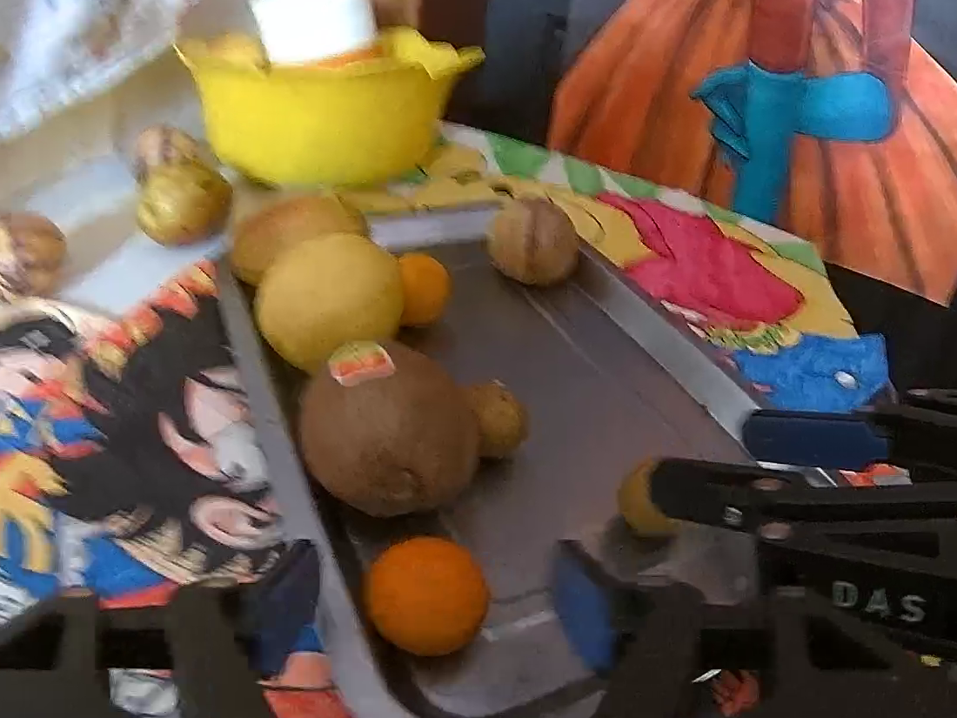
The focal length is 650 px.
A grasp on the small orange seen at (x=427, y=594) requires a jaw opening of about 1.3 inches.
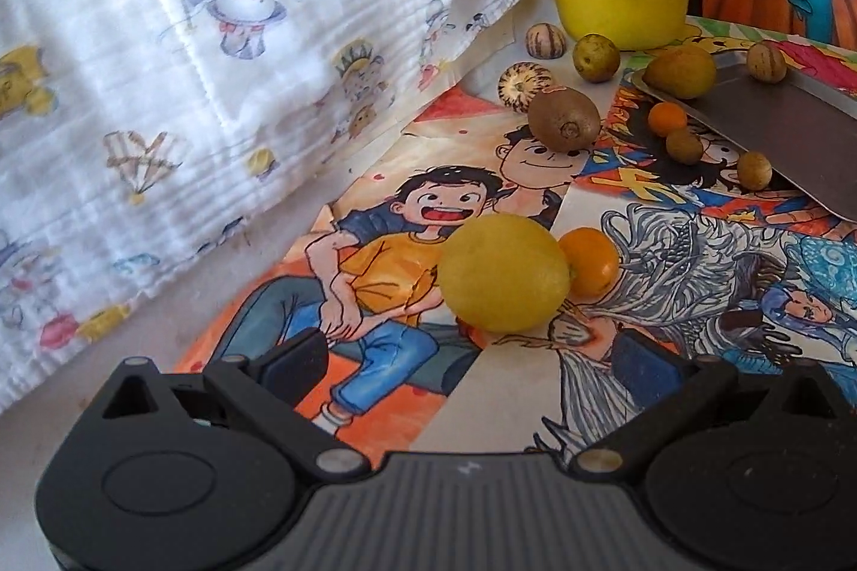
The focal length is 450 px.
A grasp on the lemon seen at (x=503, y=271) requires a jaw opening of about 2.4 inches.
